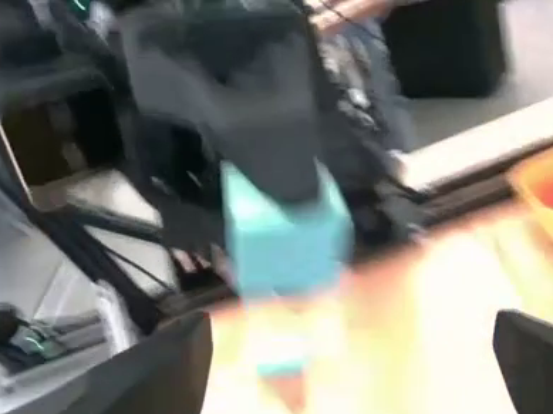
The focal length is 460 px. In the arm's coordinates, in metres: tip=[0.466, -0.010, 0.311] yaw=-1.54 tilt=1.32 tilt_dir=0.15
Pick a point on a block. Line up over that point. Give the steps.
Block: pixel (286, 229)
Spot straight below the gripper: below the picture
Offset right in the picture ≈ -0.012 m
Offset up in the picture ≈ 0.028 m
Picture right, in the arm's axes = (cos(yaw), sin(yaw)) = (cos(-1.54), sin(-1.54)) = (0.031, -1.000)
Picture up, in the arm's axes = (-sin(yaw), cos(yaw)) = (1.000, 0.031)
Move = offset right × picture right + offset up × picture up = -0.012 × (0.031, -1.000) + 0.028 × (1.000, 0.031) = (0.028, 0.013) m
Goal = tip + move = (0.466, -0.010) + (0.028, 0.013) = (0.494, 0.003) m
Length of the move = √(0.028² + 0.013²) = 0.031 m
Lined up already (within 0.02 m)? 0.031 ≥ 0.02, so no
